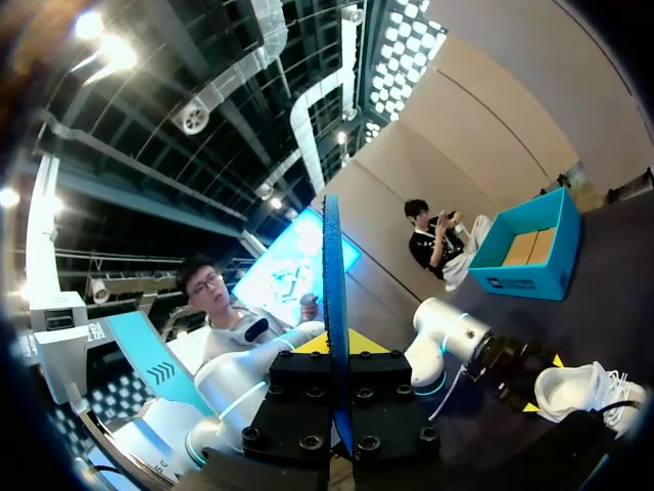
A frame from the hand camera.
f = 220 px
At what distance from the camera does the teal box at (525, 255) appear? Roughly 0.57 m.
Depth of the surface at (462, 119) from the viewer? I'd say 1.63 m.
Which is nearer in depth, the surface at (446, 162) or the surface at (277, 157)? The surface at (446, 162) is nearer.
